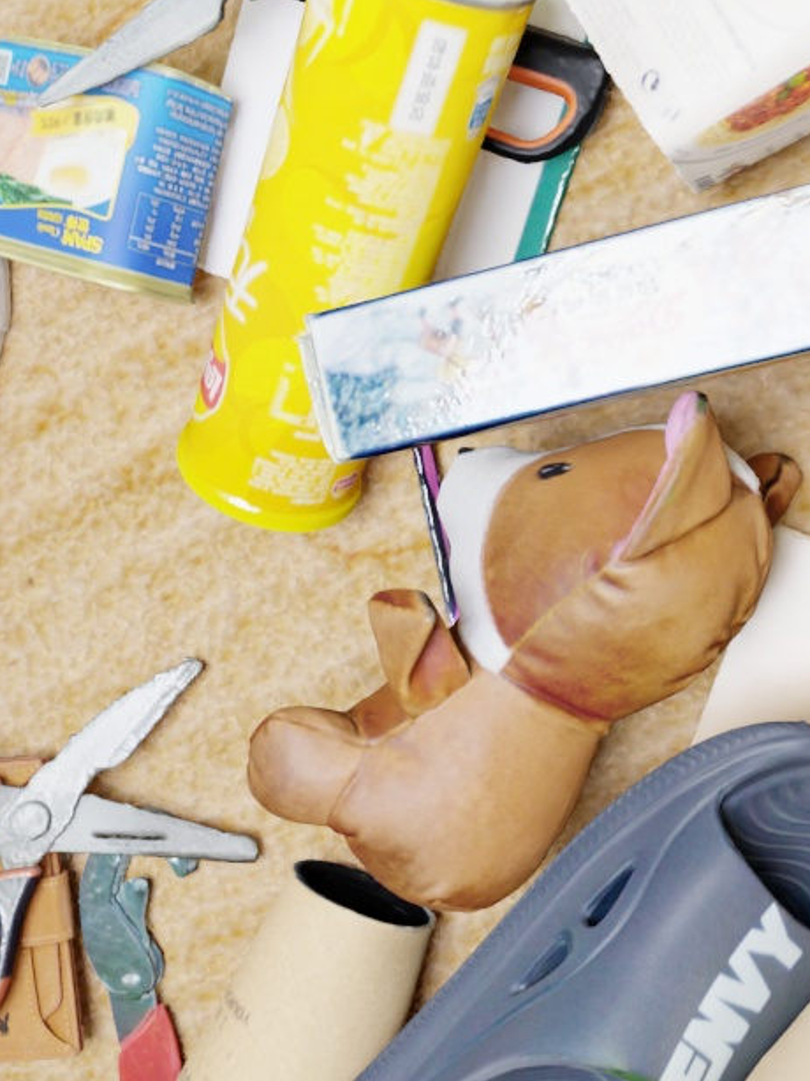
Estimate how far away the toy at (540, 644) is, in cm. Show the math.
Edges: (707, 400), (359, 864)
Actual size ≈ 19.9 cm
Size in pixels = sqrt((707 - 359)^2 + (864 - 400)^2) = 580 px
Focal length ≈ 1620 px
Distance = focal length * actual size / size in pixels = 1620 * 19.9 / 580 = 55.6 cm
